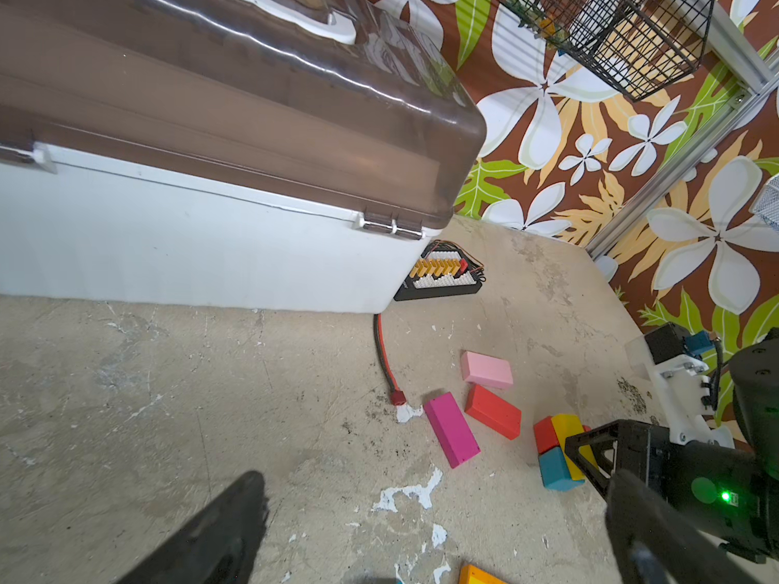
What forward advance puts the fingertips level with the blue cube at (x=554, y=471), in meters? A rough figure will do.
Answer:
0.18m.
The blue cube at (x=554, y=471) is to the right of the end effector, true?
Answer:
Yes.
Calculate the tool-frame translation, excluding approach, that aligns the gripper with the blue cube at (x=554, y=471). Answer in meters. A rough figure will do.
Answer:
0.12m to the right / 0.22m down.
